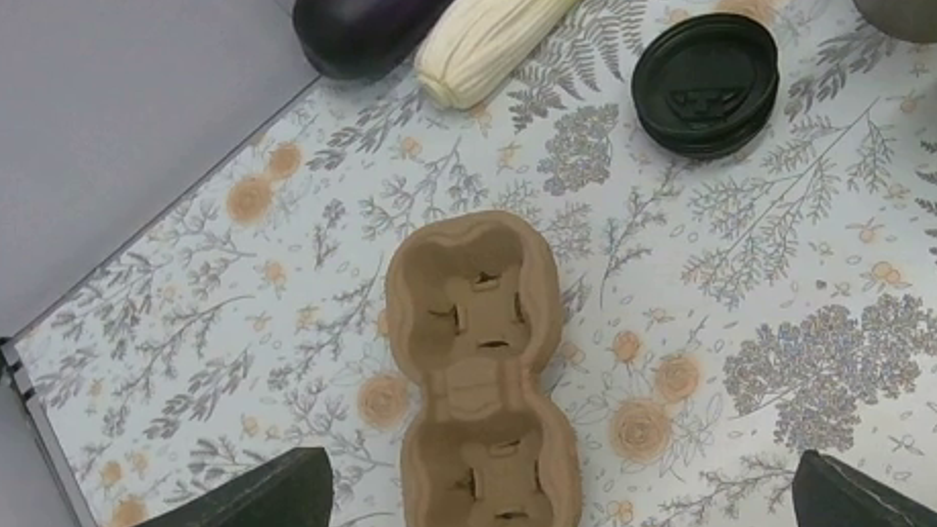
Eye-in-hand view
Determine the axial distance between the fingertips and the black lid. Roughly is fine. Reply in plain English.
Roughly 391 mm.
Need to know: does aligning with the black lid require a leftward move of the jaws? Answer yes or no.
no
